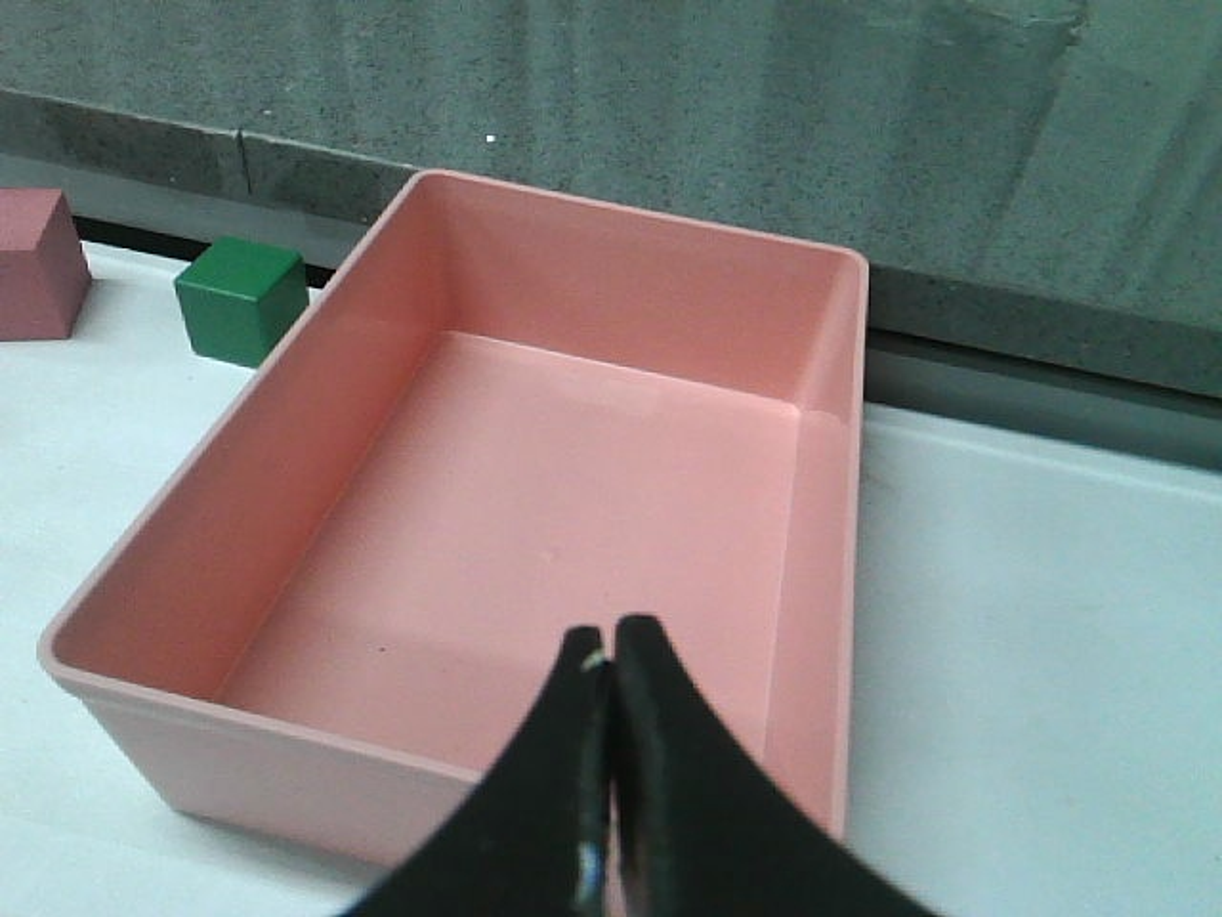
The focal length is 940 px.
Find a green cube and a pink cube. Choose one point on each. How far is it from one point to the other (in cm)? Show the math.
Green cube: at (243, 295), depth ≈ 49.7 cm
Pink cube: at (44, 272), depth ≈ 50.4 cm
Gap across the image ≈ 10.8 cm
Depth gap = 50.4 - 49.7 = 0.7 cm
Distance = √(gap across the image² + depth gap²) = √(10.8² + 0.7²) = 10.8 cm
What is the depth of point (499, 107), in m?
0.581
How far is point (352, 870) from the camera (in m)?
0.338
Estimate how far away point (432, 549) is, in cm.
44.0
